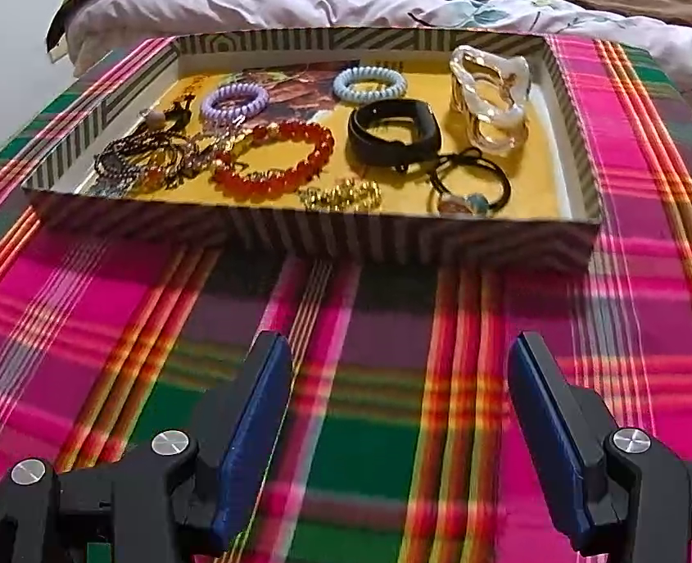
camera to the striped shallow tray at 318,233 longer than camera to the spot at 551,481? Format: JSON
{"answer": true}
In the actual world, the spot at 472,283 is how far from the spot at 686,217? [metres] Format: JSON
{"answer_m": 0.141}
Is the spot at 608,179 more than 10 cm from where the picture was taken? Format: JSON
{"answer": true}
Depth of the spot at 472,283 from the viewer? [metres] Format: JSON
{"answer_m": 0.229}
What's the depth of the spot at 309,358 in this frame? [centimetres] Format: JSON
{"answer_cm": 21.1}
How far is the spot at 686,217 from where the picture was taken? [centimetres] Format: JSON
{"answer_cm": 24.1}
